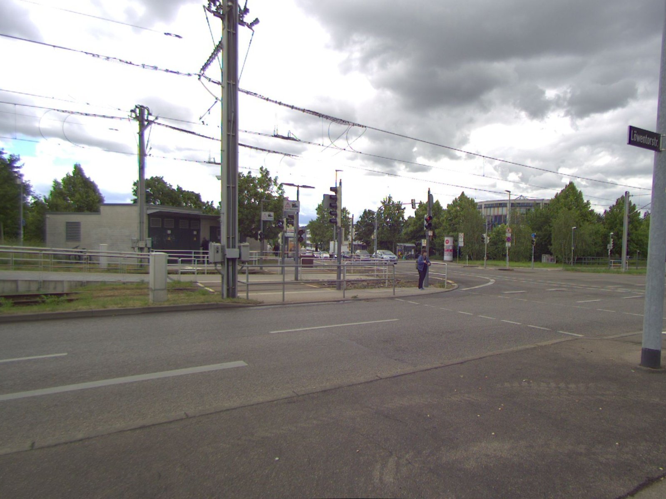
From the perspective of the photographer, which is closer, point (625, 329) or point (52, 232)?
point (625, 329)

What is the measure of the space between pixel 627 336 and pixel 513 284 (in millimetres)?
11457

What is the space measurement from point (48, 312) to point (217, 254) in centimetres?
387

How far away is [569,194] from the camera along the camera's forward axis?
2459 inches

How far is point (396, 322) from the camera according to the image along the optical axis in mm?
8276

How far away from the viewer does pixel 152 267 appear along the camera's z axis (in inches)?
408

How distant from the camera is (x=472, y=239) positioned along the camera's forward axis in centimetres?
6177

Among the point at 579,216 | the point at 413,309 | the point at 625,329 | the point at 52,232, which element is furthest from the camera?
the point at 579,216

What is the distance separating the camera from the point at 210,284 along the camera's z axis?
49.7 ft

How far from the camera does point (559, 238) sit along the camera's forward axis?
2103 inches

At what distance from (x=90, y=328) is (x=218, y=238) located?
4.26m

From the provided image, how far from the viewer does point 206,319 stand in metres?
8.32

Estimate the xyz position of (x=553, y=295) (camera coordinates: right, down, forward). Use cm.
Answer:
(762, 151, 1368)

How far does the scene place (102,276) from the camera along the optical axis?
49.7ft

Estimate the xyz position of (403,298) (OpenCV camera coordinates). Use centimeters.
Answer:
(209, 140, 1200)

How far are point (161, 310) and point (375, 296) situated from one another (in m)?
5.91

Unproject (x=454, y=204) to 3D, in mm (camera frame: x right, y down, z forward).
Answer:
(21959, -7838, 72526)

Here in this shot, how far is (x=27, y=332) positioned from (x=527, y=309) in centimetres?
1045

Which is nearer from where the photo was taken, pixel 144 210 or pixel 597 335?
pixel 597 335

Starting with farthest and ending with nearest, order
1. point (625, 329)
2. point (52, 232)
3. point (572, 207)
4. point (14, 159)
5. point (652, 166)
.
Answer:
1. point (572, 207)
2. point (52, 232)
3. point (14, 159)
4. point (625, 329)
5. point (652, 166)

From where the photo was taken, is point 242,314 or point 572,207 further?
point 572,207

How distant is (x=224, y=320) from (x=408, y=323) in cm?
369

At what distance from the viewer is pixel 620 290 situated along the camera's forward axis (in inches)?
607
